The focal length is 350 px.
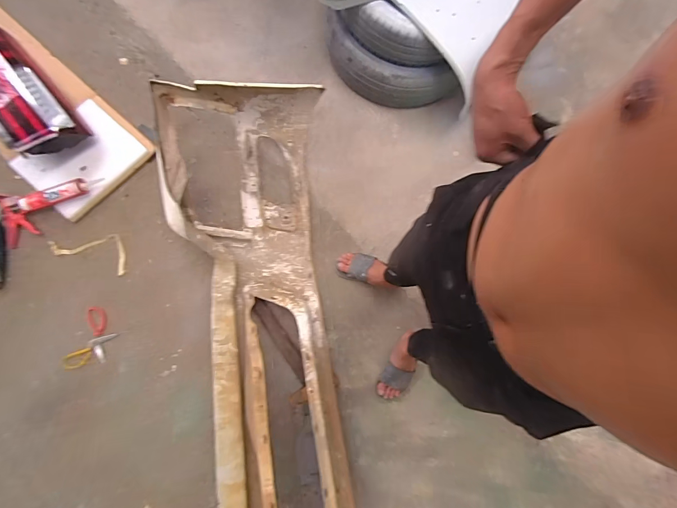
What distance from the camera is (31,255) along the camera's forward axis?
1344 millimetres

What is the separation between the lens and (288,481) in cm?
119.7

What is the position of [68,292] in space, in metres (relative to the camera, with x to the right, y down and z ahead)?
(-1.016, 0.145, 1.330)

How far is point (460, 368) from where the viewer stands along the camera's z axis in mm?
507

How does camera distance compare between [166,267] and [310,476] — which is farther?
[166,267]

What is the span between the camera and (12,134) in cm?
131.9

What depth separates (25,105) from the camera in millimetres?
1347

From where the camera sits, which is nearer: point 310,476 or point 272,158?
point 310,476

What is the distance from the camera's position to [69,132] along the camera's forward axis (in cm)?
133.1

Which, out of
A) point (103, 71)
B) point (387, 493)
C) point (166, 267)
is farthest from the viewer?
point (103, 71)

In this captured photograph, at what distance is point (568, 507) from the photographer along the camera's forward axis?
127.6 cm

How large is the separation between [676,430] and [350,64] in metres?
1.357

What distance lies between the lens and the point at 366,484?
118.9 centimetres

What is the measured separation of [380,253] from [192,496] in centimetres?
108.8

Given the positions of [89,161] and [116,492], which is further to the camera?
[89,161]

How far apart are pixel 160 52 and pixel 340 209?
107.5 centimetres

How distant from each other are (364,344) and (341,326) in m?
0.104

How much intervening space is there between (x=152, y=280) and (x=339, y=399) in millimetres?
825

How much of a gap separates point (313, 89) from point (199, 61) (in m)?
0.829

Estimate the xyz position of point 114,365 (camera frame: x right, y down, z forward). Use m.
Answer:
(-0.810, 0.403, 1.275)

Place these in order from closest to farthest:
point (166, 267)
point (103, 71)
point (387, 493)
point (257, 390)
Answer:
point (257, 390), point (387, 493), point (166, 267), point (103, 71)

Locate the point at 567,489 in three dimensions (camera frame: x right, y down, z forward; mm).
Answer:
(830, 855, 1278)

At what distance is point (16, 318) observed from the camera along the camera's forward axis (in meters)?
1.316
